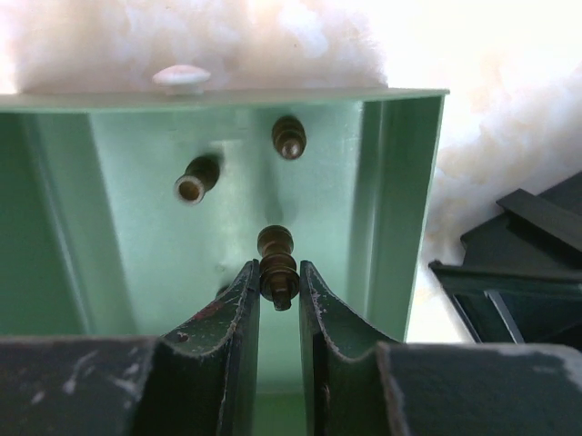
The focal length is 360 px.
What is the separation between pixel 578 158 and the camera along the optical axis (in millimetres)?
188

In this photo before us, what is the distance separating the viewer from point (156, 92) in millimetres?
161

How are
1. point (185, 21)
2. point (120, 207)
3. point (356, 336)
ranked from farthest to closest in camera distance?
1. point (120, 207)
2. point (185, 21)
3. point (356, 336)

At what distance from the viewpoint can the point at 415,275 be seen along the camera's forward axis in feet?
0.475

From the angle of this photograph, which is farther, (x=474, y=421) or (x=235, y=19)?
(x=235, y=19)

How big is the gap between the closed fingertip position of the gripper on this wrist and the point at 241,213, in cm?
5.7

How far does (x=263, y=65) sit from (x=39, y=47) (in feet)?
0.338

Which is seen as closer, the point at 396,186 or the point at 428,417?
the point at 428,417

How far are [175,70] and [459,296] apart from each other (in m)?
0.163

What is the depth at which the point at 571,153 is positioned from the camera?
0.612 ft

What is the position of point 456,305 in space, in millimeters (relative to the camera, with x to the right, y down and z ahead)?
(85, 43, 181)

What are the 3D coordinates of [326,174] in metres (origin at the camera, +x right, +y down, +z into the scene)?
(0.019, -0.024, 0.188)

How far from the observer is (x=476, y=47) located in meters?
0.167

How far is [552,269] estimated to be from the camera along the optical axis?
0.150 metres

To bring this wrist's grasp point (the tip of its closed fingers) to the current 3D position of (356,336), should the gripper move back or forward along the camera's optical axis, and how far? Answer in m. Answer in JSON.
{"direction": "back", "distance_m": 0.074}

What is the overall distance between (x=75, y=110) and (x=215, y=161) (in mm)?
81

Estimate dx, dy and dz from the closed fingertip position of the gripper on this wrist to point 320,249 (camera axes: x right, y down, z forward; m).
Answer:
(0.021, -0.004, 0.055)

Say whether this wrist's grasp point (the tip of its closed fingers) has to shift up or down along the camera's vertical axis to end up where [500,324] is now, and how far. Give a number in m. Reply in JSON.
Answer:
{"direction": "down", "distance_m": 0.032}

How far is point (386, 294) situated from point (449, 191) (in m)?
0.066

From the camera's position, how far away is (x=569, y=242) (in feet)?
0.464

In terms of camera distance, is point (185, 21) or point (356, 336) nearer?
point (356, 336)

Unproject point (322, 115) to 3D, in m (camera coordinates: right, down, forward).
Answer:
(0.016, -0.052, 0.177)

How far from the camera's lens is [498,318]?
17.4cm

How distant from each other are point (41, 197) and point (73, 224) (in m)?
0.021

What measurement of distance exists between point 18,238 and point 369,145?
17.7 cm

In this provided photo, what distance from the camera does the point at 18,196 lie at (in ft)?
0.553

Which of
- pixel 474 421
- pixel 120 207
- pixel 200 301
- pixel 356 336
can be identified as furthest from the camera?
pixel 200 301
